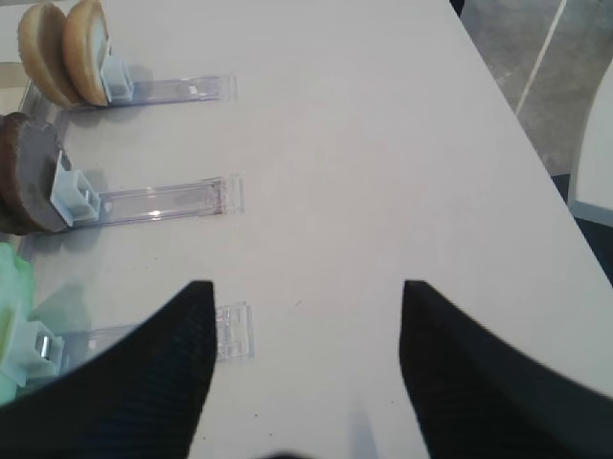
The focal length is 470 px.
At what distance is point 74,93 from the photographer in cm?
43.5

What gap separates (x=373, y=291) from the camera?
352 mm

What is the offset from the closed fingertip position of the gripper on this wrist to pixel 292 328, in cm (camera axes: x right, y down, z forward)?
(-1.1, 5.6, 21.3)

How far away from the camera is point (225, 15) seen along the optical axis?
576 millimetres

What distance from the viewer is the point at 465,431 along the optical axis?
8.0cm

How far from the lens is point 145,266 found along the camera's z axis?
36.7cm

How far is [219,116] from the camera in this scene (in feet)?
1.538

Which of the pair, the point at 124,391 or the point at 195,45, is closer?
the point at 124,391

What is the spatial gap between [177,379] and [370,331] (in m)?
0.257

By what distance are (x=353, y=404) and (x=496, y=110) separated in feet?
1.048

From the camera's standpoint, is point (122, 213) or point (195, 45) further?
point (195, 45)

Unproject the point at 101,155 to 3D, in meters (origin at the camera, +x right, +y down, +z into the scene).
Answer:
(-0.194, -0.056, 0.439)

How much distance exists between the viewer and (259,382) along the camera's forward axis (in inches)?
12.32

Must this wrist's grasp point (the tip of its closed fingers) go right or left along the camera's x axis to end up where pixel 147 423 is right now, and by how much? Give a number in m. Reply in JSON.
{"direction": "left", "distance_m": 0.025}

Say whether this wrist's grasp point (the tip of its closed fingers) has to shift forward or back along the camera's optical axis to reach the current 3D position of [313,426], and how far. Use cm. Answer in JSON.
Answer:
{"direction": "forward", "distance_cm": 17.4}

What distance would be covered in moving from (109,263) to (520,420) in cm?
35.9

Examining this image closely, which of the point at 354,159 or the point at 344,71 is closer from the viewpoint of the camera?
the point at 354,159

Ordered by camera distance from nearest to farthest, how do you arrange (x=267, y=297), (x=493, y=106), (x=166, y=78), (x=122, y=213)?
(x=267, y=297)
(x=122, y=213)
(x=493, y=106)
(x=166, y=78)

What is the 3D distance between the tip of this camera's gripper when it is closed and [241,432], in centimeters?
20.9

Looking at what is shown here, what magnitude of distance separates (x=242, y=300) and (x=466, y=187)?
21.5cm

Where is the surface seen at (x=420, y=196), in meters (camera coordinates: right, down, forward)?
(0.096, -0.016, 0.404)

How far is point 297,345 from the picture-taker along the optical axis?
0.327 meters

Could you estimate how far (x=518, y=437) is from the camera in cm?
6.0

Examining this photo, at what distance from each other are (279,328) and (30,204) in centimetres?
19.3

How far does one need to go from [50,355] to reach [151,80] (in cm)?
30.5

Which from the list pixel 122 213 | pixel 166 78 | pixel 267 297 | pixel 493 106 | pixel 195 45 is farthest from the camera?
pixel 195 45

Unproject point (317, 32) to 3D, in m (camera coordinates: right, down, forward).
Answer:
(0.010, -0.216, 0.552)
